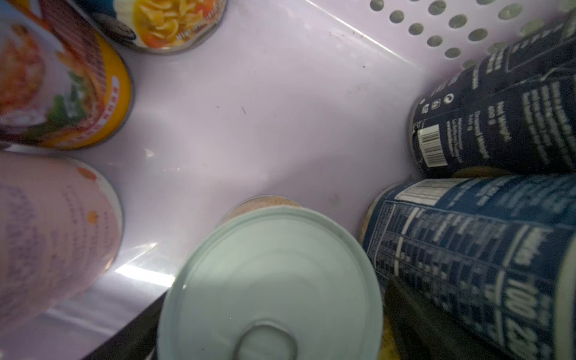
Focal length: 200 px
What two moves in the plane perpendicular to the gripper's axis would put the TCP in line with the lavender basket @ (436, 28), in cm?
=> Right by 8.7 centimetres / up by 10.7 centimetres.
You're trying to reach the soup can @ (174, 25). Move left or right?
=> Left.
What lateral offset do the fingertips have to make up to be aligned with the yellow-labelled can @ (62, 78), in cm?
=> Left by 9.2 centimetres.
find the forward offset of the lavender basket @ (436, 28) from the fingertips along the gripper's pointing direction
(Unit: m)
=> 0.083 metres.
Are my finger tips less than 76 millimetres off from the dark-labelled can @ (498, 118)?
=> No.
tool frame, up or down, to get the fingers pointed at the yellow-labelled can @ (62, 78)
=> Up.
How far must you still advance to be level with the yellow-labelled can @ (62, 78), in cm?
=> 2.5 centimetres.
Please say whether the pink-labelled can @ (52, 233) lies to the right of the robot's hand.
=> No.
